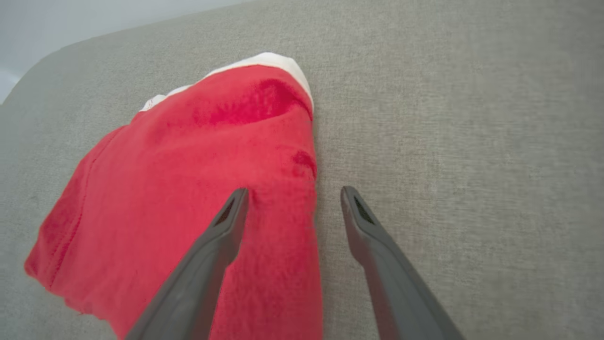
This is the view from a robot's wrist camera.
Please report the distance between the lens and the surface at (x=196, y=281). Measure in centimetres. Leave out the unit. 6.5
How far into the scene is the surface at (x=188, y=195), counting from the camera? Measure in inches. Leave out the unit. 5.0
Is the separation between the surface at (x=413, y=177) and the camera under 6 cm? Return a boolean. False
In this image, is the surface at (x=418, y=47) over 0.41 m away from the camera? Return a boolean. False
